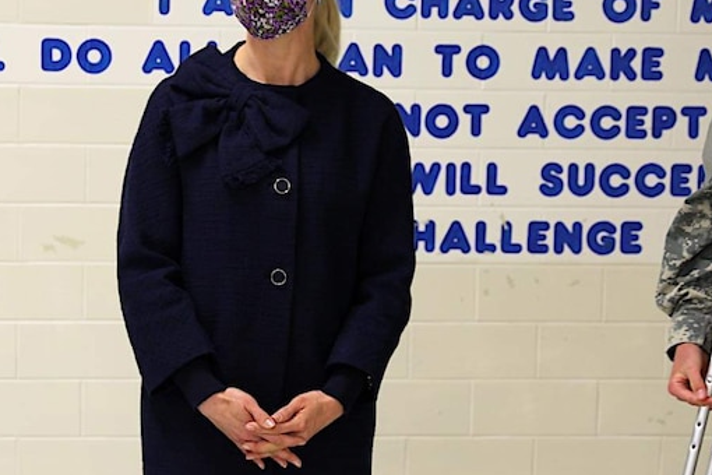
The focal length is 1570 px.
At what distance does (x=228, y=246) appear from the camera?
2.68 m

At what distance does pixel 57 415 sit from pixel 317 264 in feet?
4.89

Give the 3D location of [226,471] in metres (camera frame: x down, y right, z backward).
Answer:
(0.40, -0.22, -2.69)

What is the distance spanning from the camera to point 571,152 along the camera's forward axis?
4130 millimetres

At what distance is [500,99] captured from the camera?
409 centimetres

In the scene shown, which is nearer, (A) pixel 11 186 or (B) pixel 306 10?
(B) pixel 306 10

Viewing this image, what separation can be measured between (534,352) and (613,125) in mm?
631

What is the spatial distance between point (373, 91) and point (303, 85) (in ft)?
0.44

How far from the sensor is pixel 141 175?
8.89ft

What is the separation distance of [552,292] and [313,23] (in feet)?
5.01

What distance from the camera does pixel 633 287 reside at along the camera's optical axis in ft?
13.8

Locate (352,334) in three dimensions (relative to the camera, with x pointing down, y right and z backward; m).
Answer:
(0.17, -0.01, -2.72)

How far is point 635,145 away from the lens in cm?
417

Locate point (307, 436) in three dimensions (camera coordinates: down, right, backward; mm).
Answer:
(337, -82, -2654)

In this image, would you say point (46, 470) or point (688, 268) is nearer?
point (688, 268)

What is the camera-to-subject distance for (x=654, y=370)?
13.9 ft

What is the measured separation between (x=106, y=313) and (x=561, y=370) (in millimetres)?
1208

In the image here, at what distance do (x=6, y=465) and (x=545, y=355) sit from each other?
1433 millimetres

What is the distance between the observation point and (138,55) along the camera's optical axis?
393cm

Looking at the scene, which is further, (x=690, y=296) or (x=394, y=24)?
(x=394, y=24)

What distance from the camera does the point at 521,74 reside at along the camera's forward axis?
4.10 meters
